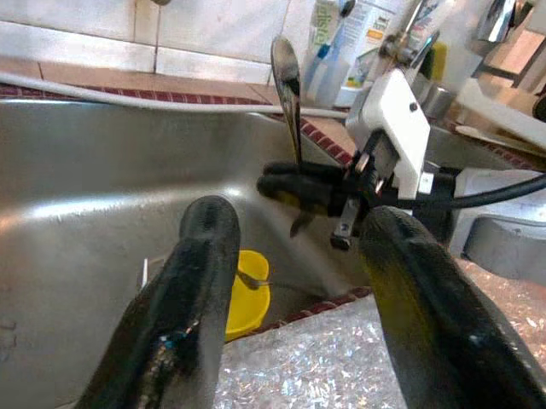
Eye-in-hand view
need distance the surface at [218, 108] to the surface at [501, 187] 33.6 cm
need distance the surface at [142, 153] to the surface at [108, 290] 16.9 cm
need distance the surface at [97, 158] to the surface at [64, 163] 3.4 cm
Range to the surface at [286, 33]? 54.0 cm
